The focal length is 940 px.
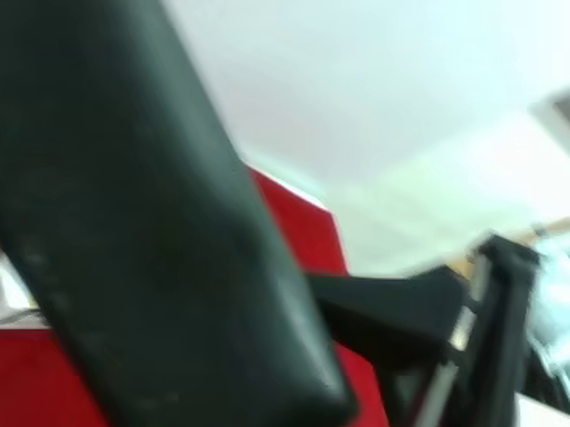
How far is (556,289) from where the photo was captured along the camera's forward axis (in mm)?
2020

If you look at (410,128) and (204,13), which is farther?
(410,128)

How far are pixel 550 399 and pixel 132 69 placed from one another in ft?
6.258

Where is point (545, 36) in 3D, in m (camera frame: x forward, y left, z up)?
(0.888, -0.239, 0.163)

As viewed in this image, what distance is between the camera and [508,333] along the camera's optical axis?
11.35 inches

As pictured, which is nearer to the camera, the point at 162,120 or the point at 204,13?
the point at 162,120

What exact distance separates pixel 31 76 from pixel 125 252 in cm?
5.1

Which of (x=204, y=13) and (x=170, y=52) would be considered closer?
(x=170, y=52)

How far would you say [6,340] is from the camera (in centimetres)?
53.0

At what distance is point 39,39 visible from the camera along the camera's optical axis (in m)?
0.219

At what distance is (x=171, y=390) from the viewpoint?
0.259 meters

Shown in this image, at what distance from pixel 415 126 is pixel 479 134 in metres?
0.109

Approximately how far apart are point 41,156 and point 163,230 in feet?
0.121

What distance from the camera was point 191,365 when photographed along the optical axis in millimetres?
258

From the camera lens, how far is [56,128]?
226 mm

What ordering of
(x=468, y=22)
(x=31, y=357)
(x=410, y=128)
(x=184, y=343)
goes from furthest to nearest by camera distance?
(x=410, y=128), (x=468, y=22), (x=31, y=357), (x=184, y=343)

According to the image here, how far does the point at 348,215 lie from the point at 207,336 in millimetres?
933

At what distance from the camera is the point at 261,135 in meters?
0.892

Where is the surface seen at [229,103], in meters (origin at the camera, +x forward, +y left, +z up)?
(0.818, 0.048, 0.096)

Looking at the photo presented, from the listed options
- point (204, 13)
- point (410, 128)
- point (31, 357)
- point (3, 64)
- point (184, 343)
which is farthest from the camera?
point (410, 128)

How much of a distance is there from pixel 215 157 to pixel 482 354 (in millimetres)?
106

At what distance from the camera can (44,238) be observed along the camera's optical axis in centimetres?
23.5

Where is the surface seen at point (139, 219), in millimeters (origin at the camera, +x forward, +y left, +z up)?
(240, 37, -2)
